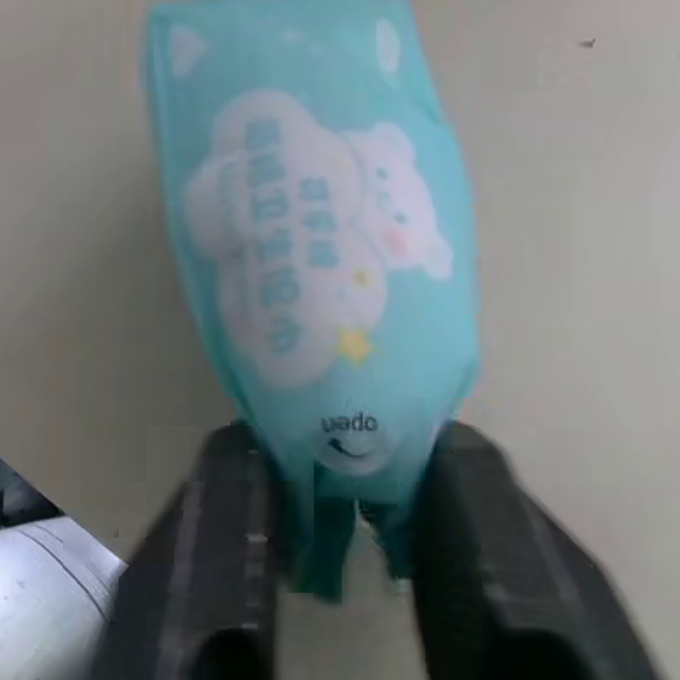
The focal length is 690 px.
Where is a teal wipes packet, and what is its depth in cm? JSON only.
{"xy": [309, 239], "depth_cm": 7.8}
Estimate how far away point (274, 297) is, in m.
0.08
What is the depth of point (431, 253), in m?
0.08
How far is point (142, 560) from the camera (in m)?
0.07
